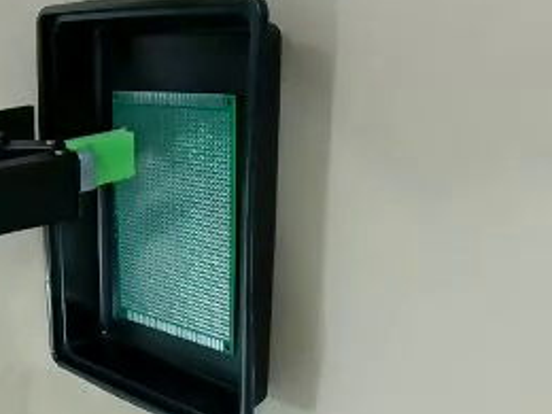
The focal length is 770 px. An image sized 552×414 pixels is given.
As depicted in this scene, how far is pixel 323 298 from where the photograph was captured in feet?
1.035

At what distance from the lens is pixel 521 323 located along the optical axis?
26.1 centimetres

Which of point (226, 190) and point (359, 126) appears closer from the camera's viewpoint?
point (359, 126)

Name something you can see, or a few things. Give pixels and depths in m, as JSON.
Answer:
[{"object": "green BCB", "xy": [175, 219], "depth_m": 0.362}]

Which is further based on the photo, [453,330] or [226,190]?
[226,190]

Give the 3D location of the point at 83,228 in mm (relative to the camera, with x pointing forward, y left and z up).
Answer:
(384, 99, -10)

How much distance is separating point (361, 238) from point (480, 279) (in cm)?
5.2

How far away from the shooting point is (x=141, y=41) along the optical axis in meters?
0.357

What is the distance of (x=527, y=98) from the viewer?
0.814 ft

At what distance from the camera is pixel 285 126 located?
31.3 cm

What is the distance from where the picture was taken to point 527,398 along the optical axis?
0.861 feet

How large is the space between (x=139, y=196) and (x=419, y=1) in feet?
0.578

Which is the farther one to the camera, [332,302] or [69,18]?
[69,18]

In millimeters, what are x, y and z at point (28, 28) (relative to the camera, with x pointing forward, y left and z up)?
(412, 138, 105)

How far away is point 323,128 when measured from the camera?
0.302 m

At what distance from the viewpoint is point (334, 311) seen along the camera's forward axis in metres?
0.312

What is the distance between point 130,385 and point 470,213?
7.37 inches

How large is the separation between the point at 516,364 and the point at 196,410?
0.482 feet
